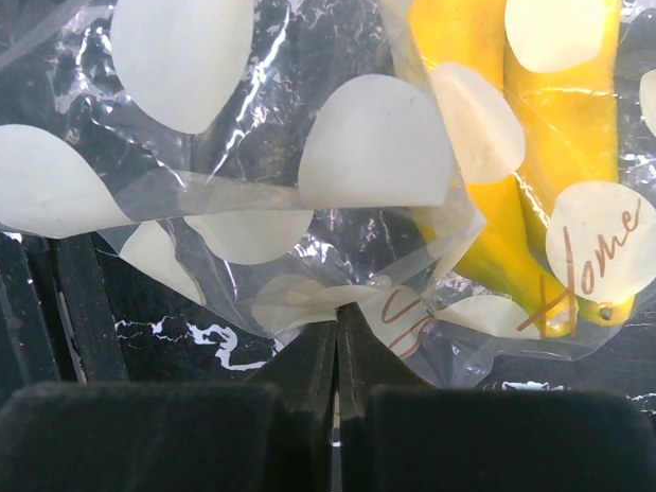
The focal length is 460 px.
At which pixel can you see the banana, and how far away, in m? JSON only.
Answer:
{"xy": [571, 127], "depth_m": 0.102}

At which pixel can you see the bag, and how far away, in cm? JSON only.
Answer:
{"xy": [212, 191], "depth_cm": 8.0}

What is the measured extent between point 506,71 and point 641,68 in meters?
0.03

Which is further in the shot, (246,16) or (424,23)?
(424,23)

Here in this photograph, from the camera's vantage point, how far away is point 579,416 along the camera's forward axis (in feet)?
0.11

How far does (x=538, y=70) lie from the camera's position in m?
0.10

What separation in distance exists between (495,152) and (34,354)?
0.749 feet

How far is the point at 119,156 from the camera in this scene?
7.7 centimetres

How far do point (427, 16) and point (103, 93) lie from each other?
0.06 metres

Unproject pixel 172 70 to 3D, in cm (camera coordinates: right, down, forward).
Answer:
(-2.4, -2.7, 7.1)

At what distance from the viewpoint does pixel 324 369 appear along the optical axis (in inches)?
3.48

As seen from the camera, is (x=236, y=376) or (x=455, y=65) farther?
(x=236, y=376)

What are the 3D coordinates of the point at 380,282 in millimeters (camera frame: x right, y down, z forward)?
(12, 8, 106)

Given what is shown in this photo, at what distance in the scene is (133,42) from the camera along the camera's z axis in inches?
2.77

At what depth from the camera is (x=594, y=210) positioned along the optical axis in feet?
0.34

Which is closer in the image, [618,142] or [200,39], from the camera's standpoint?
[200,39]

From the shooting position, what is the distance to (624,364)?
0.18 metres

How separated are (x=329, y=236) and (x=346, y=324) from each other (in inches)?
1.12

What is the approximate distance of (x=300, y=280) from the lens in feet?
0.33
